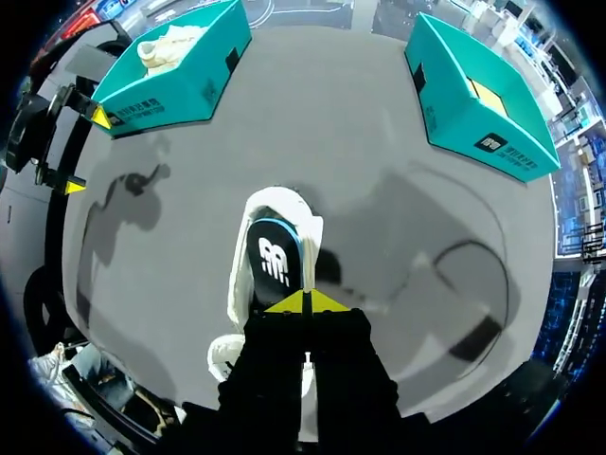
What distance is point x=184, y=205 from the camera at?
28.4cm

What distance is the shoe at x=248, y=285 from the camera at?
20.4cm

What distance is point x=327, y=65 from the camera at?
32.3cm

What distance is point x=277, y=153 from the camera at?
29.3cm

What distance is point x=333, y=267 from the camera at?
26.6cm

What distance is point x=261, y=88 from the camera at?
31.7cm

